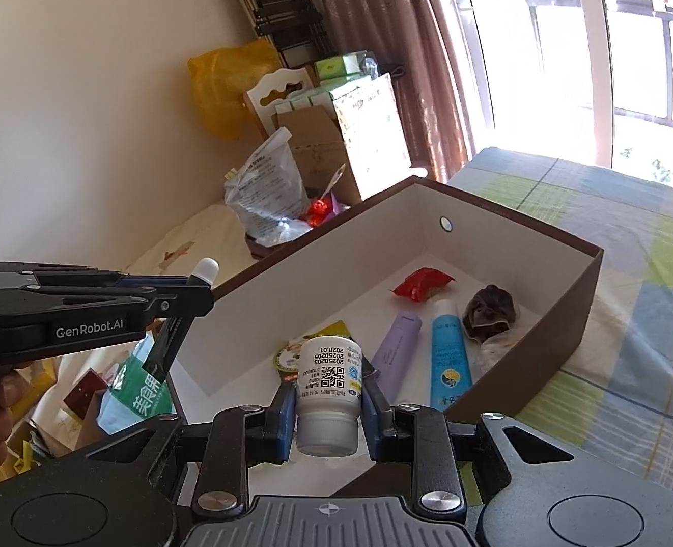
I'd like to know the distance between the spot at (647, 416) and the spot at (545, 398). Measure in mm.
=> It comes to 110mm.
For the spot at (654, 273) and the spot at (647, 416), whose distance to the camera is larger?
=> The spot at (654, 273) is the farther one.
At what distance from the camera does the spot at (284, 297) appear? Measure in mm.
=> 416mm.
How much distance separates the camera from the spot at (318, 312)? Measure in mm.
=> Estimated at 452mm.
